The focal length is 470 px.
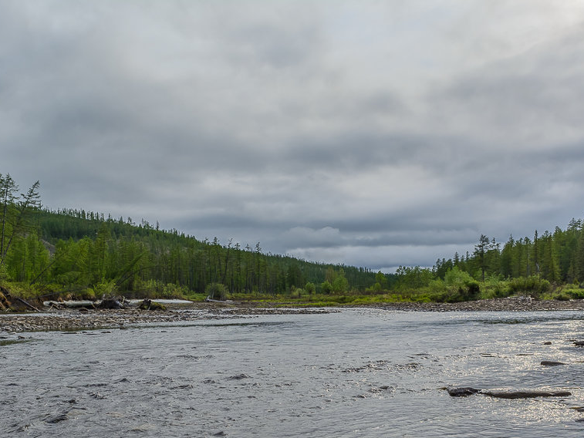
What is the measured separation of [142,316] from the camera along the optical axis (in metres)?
45.6

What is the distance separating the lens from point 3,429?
8.29 metres

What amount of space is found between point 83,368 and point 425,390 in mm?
10624

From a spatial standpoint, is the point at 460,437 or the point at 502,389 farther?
the point at 502,389

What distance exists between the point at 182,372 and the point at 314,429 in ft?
24.2

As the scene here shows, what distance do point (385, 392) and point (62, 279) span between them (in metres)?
72.2

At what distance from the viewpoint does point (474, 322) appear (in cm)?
4040

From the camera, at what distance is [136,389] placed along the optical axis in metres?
12.1

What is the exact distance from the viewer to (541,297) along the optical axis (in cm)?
8016

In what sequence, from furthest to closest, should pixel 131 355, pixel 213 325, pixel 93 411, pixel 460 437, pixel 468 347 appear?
pixel 213 325 > pixel 468 347 > pixel 131 355 > pixel 93 411 > pixel 460 437

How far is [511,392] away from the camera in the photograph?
11.5m

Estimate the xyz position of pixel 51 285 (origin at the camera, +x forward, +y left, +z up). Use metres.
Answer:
(68.82, 36.89, -10.24)

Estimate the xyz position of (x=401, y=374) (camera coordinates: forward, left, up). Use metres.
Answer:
(14.74, -3.29, -4.75)

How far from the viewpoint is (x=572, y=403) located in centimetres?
1067

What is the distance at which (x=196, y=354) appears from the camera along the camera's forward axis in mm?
19386

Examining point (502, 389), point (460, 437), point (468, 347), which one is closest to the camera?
point (460, 437)

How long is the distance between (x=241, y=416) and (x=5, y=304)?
4668cm

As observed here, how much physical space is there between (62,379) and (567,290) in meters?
86.6

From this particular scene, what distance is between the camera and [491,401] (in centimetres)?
1097

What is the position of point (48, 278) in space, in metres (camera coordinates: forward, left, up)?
(73.67, 39.89, -9.83)

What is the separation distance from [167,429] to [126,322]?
106 feet

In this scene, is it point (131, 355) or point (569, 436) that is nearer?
point (569, 436)

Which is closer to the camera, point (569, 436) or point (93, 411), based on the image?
point (569, 436)
